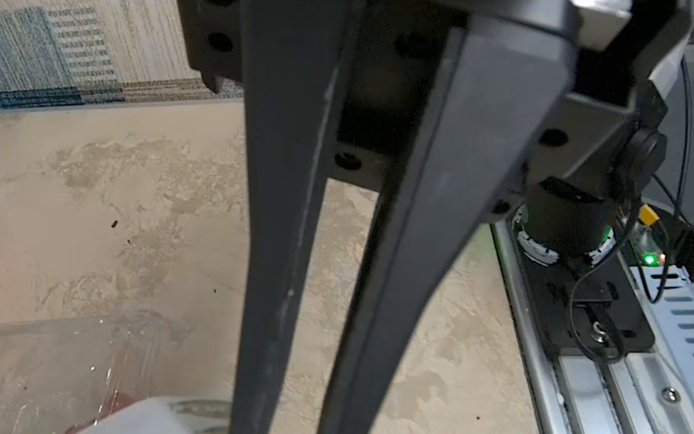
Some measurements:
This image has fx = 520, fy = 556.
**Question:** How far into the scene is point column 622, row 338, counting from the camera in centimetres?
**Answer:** 37.9 centimeters

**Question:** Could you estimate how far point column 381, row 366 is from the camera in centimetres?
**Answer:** 9.7 centimeters

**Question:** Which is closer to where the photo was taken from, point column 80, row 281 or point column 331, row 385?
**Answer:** point column 331, row 385

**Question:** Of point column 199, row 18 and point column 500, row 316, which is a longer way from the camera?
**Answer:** point column 500, row 316

